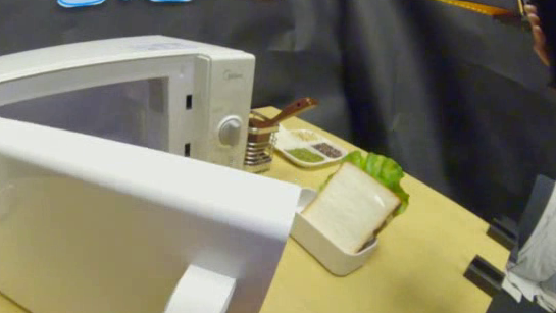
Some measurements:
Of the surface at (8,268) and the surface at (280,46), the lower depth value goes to the surface at (8,268).
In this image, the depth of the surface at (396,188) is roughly 44.8 cm.
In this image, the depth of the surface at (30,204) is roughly 13.5 cm.
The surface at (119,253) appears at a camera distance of 13.6 cm.
